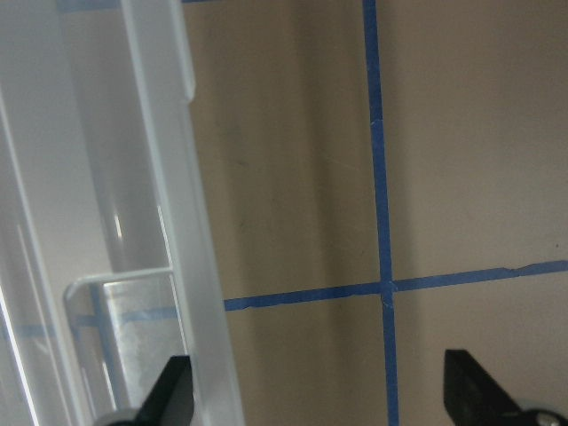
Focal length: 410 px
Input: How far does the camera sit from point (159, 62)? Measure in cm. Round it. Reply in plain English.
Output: Point (159, 62) has a depth from the camera of 30 centimeters.
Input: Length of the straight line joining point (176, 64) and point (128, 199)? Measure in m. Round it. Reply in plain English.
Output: The 3D distance between point (176, 64) and point (128, 199) comes to 0.11 meters.
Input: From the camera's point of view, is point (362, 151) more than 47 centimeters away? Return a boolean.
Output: False
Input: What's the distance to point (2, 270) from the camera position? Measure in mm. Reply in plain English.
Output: From where the picture was taken, point (2, 270) is about 318 millimeters away.
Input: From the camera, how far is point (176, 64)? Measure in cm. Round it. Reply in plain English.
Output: The z-distance from the camera to point (176, 64) is 30 centimeters.
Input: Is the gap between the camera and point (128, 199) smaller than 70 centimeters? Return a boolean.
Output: True
